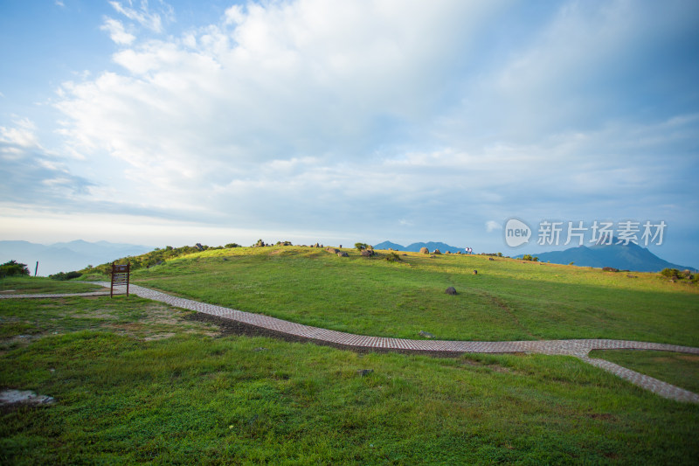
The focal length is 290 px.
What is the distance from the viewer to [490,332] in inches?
603

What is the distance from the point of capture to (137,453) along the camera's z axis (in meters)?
4.70

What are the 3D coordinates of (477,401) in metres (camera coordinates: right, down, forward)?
(3.16, 4.17, 7.08)

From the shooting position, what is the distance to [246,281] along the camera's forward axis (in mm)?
25422

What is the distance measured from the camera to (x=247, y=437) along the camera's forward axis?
528cm

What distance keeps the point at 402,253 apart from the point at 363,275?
22425mm

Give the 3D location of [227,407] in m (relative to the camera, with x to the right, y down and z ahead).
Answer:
(-2.64, 3.78, 6.20)

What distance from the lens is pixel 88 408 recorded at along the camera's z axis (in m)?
5.82

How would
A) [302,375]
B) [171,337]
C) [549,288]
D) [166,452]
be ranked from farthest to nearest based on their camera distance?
[549,288] → [171,337] → [302,375] → [166,452]

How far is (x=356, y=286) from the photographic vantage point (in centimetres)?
2408

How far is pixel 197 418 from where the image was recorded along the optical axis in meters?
5.77

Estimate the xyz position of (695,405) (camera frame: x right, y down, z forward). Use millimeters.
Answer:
(5814, 2889, 4809)

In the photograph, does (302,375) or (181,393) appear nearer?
(181,393)

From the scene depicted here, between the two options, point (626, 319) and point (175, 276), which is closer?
point (626, 319)

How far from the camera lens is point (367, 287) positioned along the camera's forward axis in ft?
78.1

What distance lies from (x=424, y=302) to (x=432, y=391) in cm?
1286

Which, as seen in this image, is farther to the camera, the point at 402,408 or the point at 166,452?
the point at 402,408

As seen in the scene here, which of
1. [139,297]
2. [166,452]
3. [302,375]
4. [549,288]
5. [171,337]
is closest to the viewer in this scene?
[166,452]

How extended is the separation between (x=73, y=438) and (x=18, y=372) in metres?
4.18

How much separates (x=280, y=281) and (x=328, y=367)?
57.4 feet

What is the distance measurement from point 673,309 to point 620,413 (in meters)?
3.35

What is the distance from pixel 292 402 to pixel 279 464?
2.02 meters

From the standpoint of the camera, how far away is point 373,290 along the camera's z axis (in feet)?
74.4
